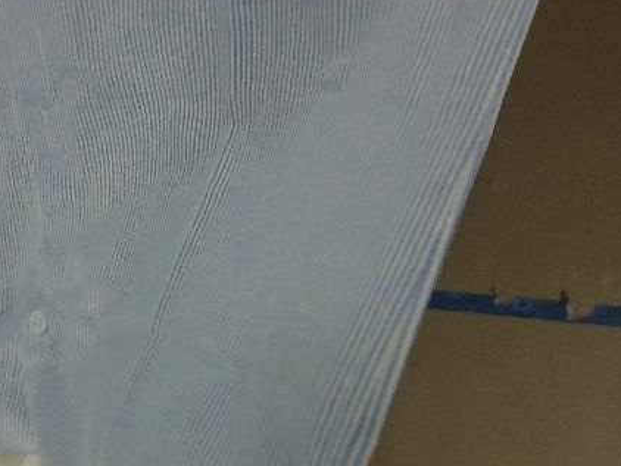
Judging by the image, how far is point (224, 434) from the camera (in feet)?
0.71

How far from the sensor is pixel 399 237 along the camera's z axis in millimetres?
213

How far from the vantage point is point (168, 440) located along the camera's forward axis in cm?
23.1

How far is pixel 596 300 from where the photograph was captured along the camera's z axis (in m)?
0.31

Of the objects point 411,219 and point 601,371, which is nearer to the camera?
point 411,219

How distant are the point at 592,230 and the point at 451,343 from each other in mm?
84

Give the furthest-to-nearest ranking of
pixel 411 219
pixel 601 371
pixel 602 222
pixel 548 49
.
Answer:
pixel 601 371 → pixel 602 222 → pixel 548 49 → pixel 411 219

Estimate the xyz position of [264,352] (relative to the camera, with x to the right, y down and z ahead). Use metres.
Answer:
(-0.015, 0.039, 0.224)

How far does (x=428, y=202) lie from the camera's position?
217mm

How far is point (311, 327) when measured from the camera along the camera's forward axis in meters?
0.21

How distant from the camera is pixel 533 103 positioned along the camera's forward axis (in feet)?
0.93

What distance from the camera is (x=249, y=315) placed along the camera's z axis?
242 mm

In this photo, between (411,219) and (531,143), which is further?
(531,143)

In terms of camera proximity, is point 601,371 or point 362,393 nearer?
point 362,393

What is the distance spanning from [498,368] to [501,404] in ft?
0.07

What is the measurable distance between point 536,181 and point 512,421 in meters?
0.12

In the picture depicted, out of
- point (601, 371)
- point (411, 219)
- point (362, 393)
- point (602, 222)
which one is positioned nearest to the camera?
point (362, 393)

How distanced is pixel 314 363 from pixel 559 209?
14.7 centimetres

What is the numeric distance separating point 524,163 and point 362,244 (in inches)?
4.28

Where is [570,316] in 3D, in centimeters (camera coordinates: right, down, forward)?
(11.4, 3.7, 31.2)

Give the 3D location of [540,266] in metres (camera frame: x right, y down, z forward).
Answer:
(0.101, 0.015, 0.308)

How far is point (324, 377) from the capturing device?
19.9cm

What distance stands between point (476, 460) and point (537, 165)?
0.511 ft
